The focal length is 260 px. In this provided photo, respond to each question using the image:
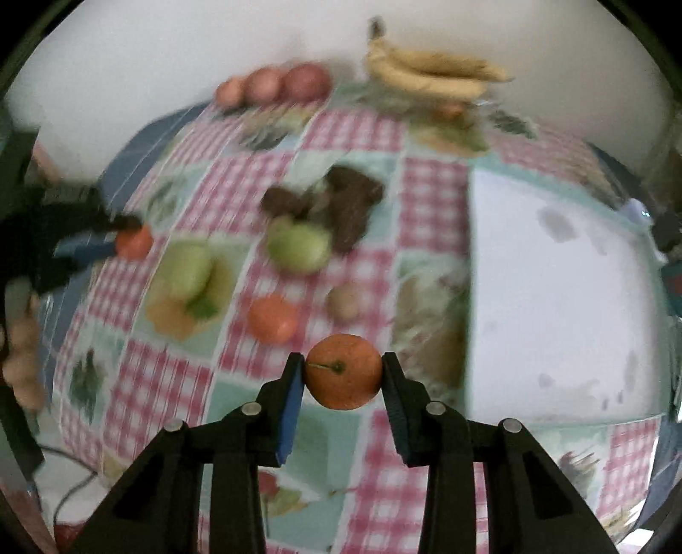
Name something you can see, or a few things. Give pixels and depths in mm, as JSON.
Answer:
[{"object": "small brown fruit", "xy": [343, 301], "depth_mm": 174}, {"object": "stem", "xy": [336, 367], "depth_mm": 105}, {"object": "white box", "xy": [562, 307], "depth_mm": 168}]

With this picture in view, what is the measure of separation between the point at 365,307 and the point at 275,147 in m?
0.238

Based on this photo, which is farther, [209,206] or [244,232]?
[209,206]

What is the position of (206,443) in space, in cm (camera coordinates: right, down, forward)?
(-4.2, 4.7, 6.4)

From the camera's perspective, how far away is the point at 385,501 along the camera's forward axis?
133 mm

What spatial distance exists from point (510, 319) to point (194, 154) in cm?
44.8

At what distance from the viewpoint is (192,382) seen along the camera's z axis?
179 mm

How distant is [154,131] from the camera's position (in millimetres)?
423

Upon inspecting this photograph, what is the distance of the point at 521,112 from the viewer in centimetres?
30.5

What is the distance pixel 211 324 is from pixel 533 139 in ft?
1.634

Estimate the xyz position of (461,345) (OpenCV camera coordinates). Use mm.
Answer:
(88, 39, 173)

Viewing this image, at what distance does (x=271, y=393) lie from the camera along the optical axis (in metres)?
0.087

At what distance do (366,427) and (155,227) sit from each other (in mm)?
321

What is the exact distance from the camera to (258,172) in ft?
0.889

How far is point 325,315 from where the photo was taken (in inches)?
7.66

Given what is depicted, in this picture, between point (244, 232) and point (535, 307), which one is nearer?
point (535, 307)

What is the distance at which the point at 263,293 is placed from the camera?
20.8cm
